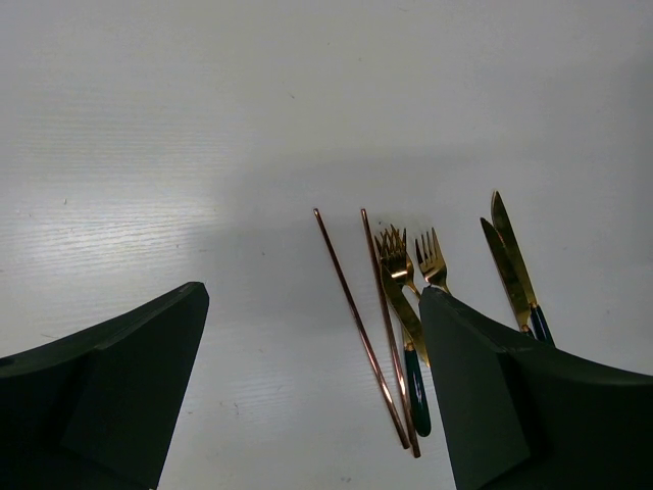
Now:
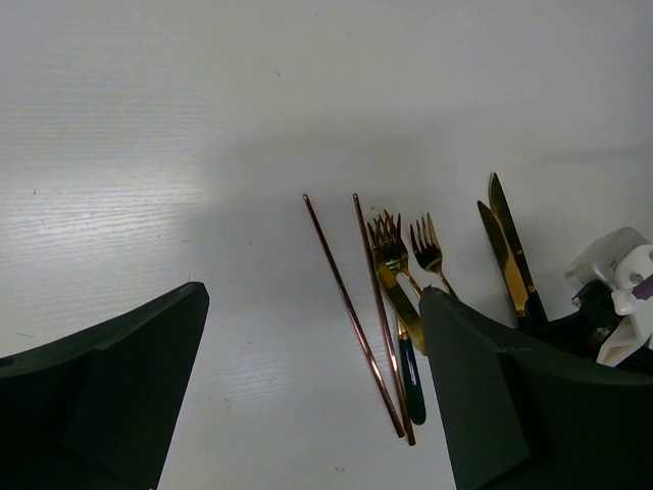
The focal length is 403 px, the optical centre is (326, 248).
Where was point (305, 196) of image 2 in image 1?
[316, 210]
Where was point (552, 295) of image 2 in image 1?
[555, 311]
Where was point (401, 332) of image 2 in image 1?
[406, 343]
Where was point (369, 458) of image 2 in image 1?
[375, 470]
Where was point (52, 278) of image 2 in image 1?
[77, 282]
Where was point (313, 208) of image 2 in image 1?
[323, 222]
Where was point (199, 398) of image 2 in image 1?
[210, 403]
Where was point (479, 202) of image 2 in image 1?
[482, 219]
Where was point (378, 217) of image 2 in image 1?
[384, 231]
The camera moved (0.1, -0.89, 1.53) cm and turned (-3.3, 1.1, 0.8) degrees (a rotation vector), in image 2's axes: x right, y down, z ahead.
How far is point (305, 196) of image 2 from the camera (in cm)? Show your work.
Same point in image 1: (316, 210)
Lens distortion: small
With the camera's turn undone = (316, 210) rotated by (3.3, -1.1, -0.8) degrees = (307, 187)
Shift in y = 187 - 196 = -9 px, too small to triangulate
Depth ≈ 30.7 cm
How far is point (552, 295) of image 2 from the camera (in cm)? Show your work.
Same point in image 1: (555, 311)
Lens distortion: small
With the camera's turn undone = (555, 311) rotated by (3.3, -1.1, -0.8) degrees = (544, 284)
Shift in y = 284 - 295 = -11 px
Pixels from centre = 284 - 248 = 36 px
Depth = (focal length * move down - pixels from centre * move ahead) / shift = (403 * (-0.89) - 36 * 1.53) / (-11) = (-358.67 - 55.08) / (-11) = -413.75 / (-11) = 37.6 cm
